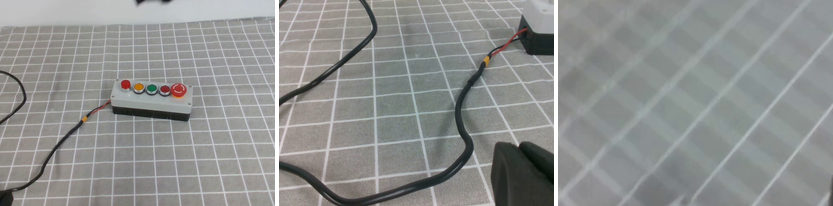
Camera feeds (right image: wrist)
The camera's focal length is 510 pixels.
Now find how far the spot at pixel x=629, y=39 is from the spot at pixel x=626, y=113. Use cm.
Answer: 9.5 cm
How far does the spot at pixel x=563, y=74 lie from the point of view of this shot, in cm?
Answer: 54.2 cm
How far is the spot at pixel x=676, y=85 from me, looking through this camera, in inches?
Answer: 21.5 in
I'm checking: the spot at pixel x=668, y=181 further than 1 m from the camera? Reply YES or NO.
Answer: NO
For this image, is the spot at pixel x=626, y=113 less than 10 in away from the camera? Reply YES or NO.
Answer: NO
